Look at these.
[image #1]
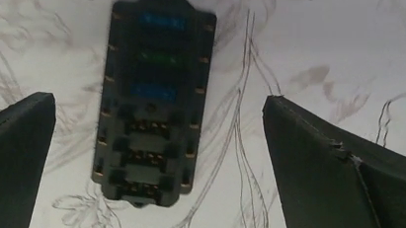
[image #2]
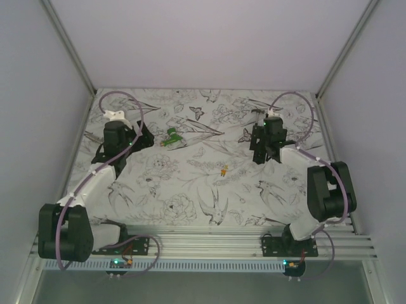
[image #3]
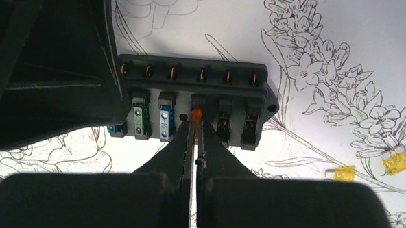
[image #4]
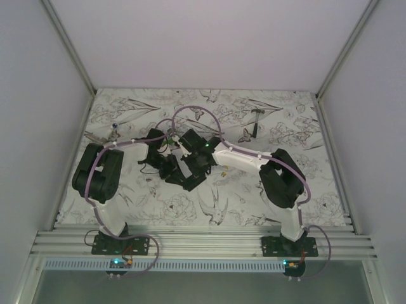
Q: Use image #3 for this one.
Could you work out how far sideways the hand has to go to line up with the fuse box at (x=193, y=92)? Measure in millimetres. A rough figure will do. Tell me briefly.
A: 3 millimeters to the right or so.
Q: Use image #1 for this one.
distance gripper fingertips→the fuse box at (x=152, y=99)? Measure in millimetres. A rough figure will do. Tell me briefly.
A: Around 26 millimeters to the fuse box at (x=152, y=99).
